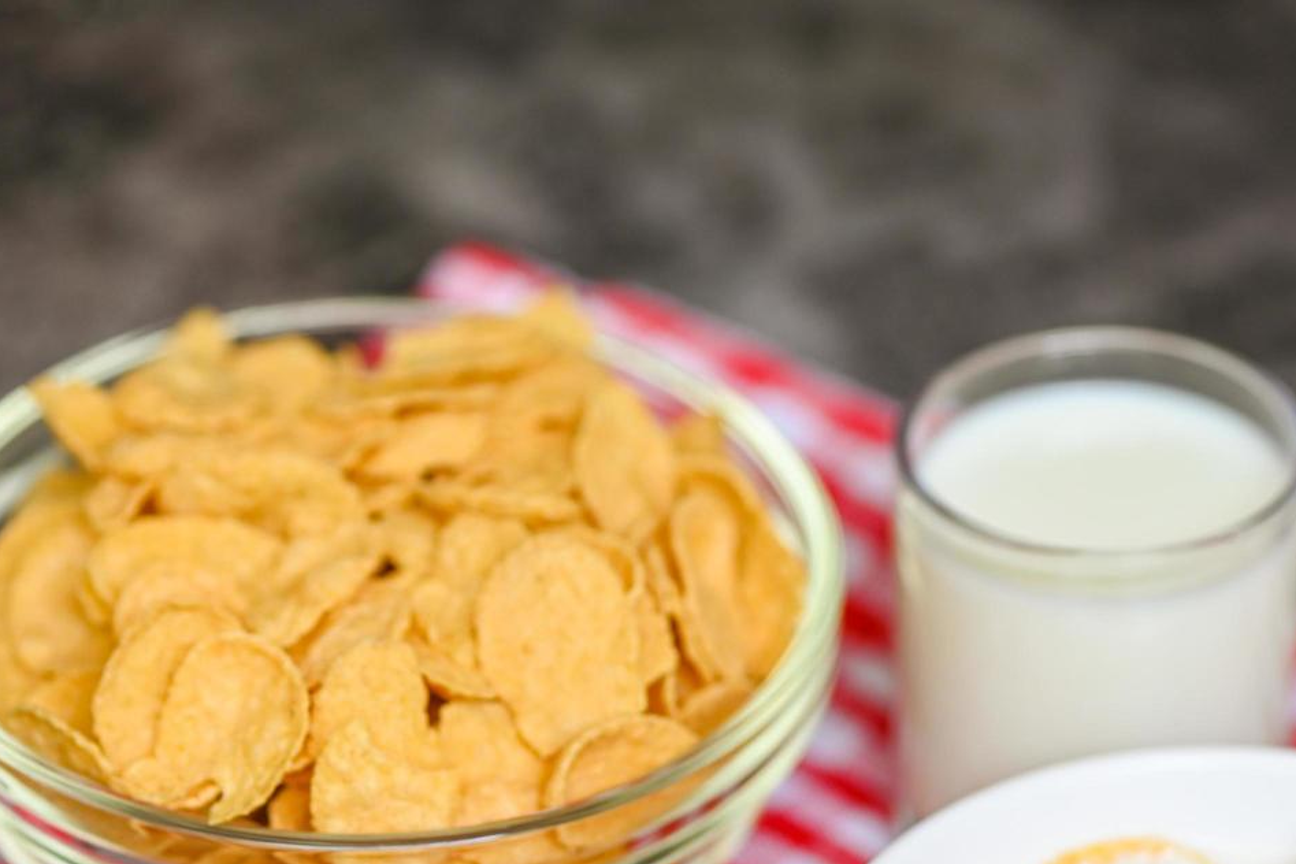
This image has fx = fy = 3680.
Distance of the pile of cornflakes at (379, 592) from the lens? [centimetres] 58.5 centimetres
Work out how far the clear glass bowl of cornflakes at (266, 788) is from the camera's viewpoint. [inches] 21.9 inches
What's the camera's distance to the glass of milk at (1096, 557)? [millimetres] 592 millimetres
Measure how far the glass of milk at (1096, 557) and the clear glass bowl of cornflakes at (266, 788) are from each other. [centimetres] 13.8 centimetres
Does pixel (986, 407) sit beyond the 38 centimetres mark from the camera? yes
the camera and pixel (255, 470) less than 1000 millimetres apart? yes
